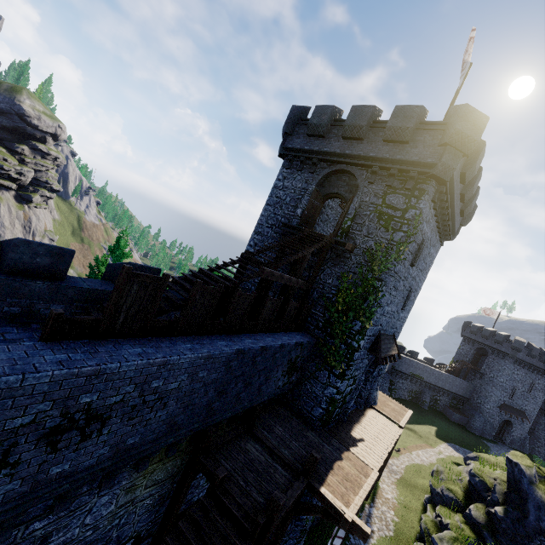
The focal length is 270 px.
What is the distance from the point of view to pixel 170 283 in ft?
31.4

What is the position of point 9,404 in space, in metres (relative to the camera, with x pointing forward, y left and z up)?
(4.07, 3.92, -1.98)

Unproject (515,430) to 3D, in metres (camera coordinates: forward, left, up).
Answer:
(46.47, -41.46, -26.94)

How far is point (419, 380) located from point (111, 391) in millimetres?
52660

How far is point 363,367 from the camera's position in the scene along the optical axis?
1603 cm

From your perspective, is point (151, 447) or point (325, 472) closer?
point (151, 447)

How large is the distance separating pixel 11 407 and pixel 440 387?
57.2m

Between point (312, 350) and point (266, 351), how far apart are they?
17.6 feet

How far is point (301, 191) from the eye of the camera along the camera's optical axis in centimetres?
1766

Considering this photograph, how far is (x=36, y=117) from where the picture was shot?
63.5 metres

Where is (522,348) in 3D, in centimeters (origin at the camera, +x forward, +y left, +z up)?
(4372, -4010, -1223)

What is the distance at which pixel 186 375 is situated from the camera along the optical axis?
7.12 metres

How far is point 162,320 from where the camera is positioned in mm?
7043

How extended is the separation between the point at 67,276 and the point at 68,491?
563 centimetres

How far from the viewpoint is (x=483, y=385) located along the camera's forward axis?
155 feet

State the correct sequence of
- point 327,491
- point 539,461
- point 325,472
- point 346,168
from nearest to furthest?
point 327,491, point 325,472, point 346,168, point 539,461

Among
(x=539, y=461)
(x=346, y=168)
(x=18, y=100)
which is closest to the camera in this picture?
(x=346, y=168)

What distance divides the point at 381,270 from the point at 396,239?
170 centimetres

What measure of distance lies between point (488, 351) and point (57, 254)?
6231 centimetres

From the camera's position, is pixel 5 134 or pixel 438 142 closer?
pixel 438 142

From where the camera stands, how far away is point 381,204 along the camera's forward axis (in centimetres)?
1456

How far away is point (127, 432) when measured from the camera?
20.3 feet

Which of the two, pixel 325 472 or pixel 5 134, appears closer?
pixel 325 472
